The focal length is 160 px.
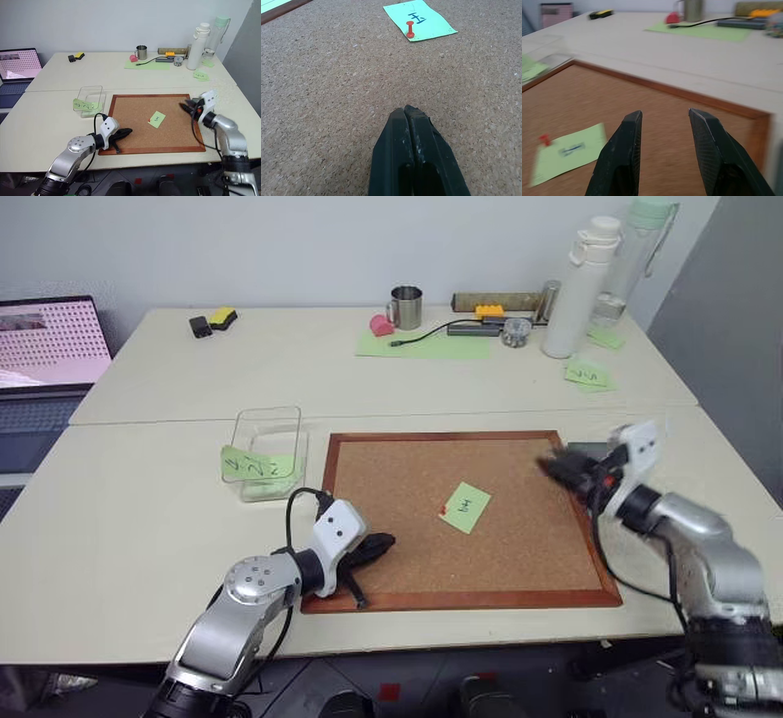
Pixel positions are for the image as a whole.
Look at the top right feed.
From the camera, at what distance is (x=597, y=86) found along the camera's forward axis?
27.6 cm

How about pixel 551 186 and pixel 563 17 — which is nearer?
pixel 551 186

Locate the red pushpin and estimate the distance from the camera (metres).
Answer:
(544, 139), 0.193 metres

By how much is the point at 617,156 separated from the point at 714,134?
0.133 ft

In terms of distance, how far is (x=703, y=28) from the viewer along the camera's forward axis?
1.456ft

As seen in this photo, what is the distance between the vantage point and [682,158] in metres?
0.15

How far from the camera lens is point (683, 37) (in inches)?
16.30

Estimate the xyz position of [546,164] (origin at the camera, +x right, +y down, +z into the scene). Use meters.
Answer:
(-0.111, 0.069, 0.168)

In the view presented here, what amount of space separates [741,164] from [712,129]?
0.02m

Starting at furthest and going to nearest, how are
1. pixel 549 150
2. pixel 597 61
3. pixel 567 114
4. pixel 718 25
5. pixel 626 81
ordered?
1. pixel 718 25
2. pixel 597 61
3. pixel 626 81
4. pixel 567 114
5. pixel 549 150

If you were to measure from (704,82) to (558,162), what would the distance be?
8.63 inches

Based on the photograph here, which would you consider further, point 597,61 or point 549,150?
point 597,61

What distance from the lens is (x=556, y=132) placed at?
0.667ft

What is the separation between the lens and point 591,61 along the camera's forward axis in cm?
37.7

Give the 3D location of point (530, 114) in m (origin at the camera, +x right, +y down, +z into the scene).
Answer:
(-0.182, 0.024, 0.239)

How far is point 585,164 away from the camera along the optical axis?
0.534 feet

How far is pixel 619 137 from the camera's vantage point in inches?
2.72

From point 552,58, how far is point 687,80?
341 millimetres
